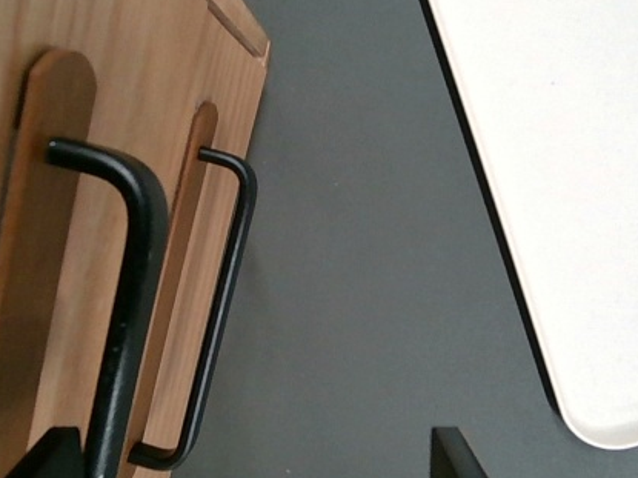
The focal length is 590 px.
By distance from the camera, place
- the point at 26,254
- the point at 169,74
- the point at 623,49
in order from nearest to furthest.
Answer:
the point at 26,254, the point at 169,74, the point at 623,49

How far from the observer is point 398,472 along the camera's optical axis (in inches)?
17.28

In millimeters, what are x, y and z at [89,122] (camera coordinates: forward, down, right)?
(156, -32, -62)

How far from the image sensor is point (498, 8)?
1.291ft

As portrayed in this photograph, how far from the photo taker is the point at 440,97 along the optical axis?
1.328 ft

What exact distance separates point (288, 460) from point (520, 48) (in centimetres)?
33.5

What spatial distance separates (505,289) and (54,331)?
321 millimetres

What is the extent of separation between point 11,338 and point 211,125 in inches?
6.68

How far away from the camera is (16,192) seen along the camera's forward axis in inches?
5.16

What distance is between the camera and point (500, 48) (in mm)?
397

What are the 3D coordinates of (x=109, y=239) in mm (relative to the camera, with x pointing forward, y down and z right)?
(193, 0, -70)

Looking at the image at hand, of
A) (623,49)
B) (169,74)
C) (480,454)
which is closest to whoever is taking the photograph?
(169,74)

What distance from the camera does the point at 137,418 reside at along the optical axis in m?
0.29

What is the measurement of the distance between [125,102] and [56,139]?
0.05 metres

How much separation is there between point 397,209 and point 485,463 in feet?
0.64

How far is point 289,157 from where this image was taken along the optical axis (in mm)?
418

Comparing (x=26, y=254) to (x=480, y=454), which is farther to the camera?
(x=480, y=454)

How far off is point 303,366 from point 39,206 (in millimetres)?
317

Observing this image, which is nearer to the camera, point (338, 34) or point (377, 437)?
point (338, 34)

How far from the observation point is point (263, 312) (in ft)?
1.42

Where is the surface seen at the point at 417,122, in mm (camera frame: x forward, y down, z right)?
(408, -80, 67)

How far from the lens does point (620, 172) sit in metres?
0.40
